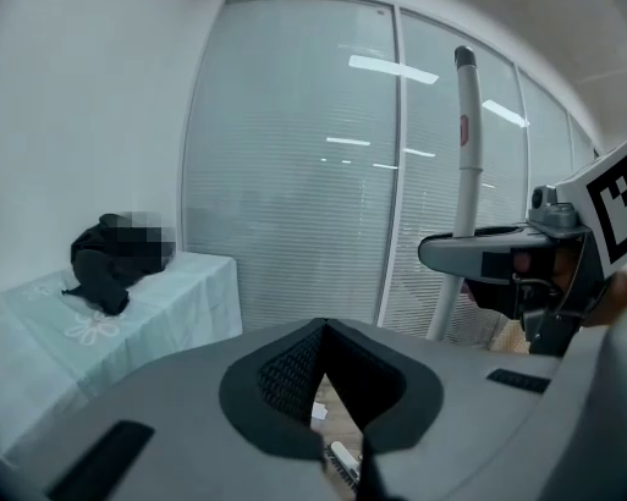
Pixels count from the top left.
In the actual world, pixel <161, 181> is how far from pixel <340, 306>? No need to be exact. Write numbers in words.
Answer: One thousand ninety-eight millimetres
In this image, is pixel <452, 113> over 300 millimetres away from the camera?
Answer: Yes
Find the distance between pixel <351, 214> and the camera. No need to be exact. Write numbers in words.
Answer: Eight hundred twenty-four millimetres
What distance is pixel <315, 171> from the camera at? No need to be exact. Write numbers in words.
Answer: Seven hundred seventy millimetres
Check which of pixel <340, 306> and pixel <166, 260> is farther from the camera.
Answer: Pixel <340, 306>
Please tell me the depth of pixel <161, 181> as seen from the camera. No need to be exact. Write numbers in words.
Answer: Seven hundred twenty-five millimetres
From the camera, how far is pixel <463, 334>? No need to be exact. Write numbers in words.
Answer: One thousand forty-eight millimetres
